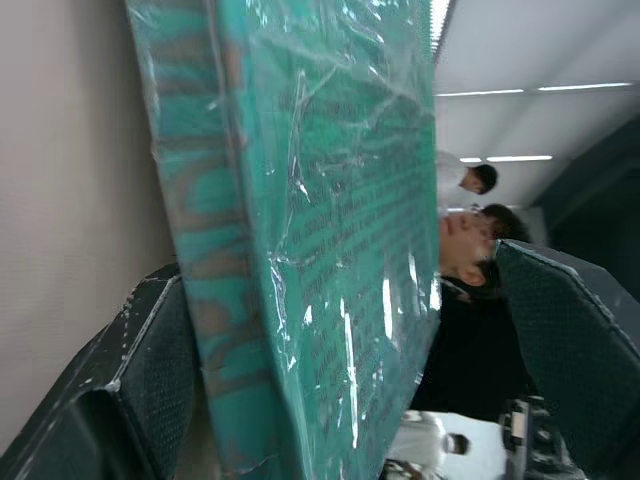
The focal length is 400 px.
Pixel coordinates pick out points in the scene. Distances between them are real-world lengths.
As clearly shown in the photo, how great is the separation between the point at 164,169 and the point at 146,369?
0.115 ft

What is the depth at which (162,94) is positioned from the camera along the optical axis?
0.069 m

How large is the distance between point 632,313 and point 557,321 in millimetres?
14

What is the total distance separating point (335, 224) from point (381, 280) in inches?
1.97

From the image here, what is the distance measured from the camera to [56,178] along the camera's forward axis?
0.081 m

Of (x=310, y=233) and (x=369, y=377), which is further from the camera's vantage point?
(x=369, y=377)

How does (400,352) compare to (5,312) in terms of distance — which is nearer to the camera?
(5,312)

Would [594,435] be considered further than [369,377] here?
No

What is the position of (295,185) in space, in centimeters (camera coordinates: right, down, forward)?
(-0.5, -1.2, 8.6)

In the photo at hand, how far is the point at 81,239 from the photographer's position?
0.085 m

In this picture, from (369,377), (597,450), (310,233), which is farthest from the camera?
(369,377)

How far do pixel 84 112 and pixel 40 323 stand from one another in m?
0.046

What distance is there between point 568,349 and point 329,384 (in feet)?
0.180

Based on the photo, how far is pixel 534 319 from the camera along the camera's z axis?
86 millimetres

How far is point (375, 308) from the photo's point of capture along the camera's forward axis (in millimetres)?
141

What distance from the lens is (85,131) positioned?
0.283 ft

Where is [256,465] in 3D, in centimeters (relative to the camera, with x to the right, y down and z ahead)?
(-1.3, 4.7, 8.2)

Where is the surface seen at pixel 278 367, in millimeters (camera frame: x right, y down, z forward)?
(-8, 26, 80)

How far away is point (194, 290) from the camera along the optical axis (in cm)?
7.6

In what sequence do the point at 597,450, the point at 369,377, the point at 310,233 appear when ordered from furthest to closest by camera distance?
the point at 369,377
the point at 310,233
the point at 597,450

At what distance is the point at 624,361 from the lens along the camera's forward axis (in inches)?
2.38

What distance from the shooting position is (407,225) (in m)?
0.191
